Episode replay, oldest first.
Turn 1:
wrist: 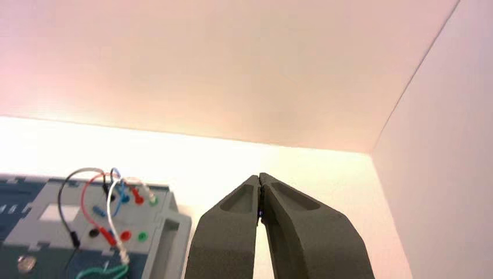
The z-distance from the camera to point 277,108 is 531 mm.
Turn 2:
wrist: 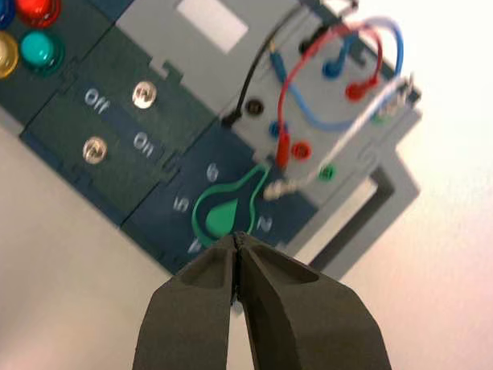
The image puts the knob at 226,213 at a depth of 227 mm.
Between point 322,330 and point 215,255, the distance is 45 mm.
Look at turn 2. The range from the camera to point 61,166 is 237 mm.
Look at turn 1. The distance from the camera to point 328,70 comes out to 467 mm.
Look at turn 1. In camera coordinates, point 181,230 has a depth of 358 mm.
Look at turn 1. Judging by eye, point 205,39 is 445 mm from the camera.
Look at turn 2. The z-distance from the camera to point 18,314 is 324 mm.
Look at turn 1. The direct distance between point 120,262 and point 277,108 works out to 386 mm.
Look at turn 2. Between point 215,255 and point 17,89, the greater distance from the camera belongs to point 17,89.
